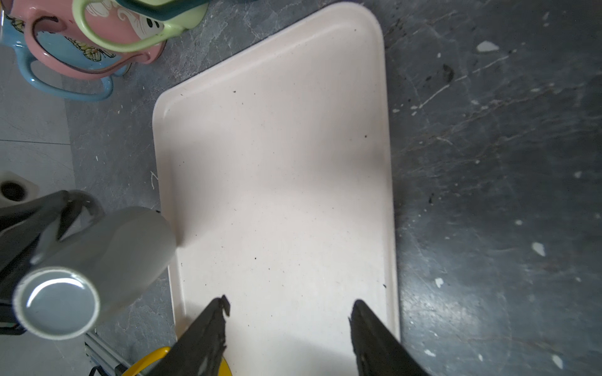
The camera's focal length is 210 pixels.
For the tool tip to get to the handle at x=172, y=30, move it 11.7 centimetres to the left, 12.6 centimetres up and 20.8 centimetres forward.
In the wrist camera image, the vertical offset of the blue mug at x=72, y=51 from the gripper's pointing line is 11.2 centimetres up.
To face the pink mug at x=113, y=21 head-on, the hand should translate 17.2 centimetres to the left and 13.3 centimetres up.
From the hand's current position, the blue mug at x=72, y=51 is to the left.
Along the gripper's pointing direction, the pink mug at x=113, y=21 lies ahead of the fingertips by 20.3 centimetres.
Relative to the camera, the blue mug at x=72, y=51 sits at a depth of 26.0 centimetres.
